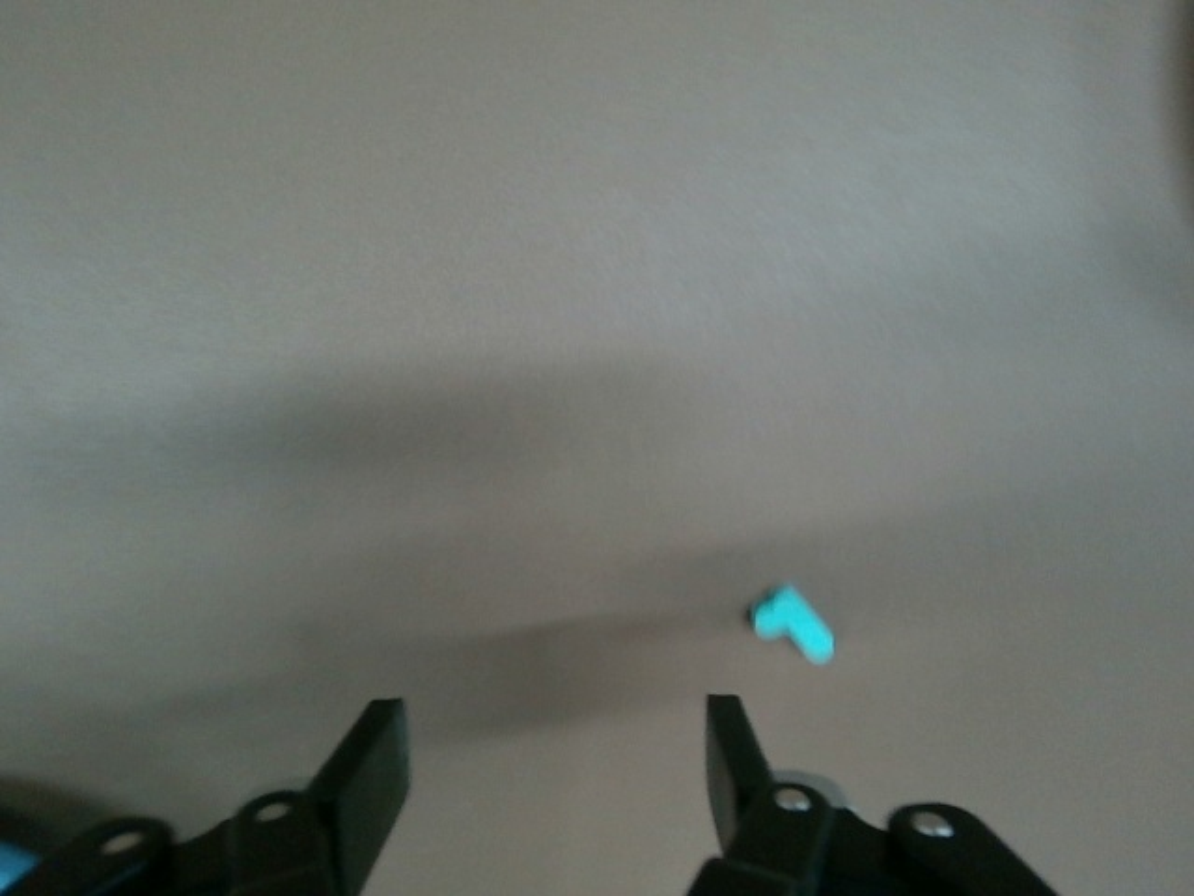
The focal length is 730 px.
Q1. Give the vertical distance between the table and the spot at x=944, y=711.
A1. 0.0 in

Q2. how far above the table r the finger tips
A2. 2.7 in

